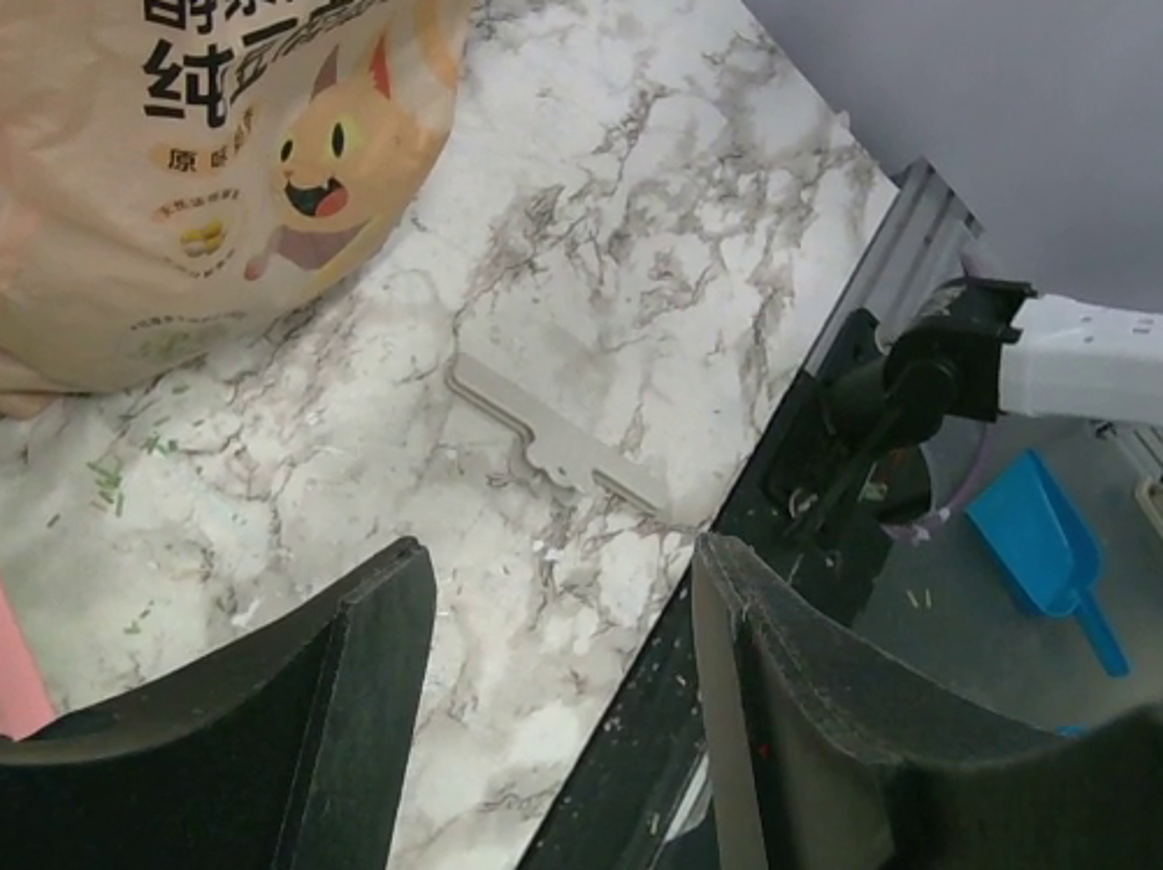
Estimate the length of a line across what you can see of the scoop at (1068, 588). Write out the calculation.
Actual size ~ 19.2 cm
Edges: (1001, 475), (1121, 676)
Apparent size = sqrt((1121 - 1001)**2 + (676 - 475)**2) = 234 px
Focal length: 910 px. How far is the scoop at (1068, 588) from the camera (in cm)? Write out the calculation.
Distance = focal length * actual size / apparent size = 910 * 19.2 / 234 = 74.7 cm
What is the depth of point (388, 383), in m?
0.47
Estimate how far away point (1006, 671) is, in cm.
67.7
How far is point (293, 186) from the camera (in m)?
0.35
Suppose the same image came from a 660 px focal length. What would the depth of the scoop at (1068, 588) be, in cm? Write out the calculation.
Distance = focal length * actual size / apparent size = 660 * 19.2 / 234 = 54.2 cm
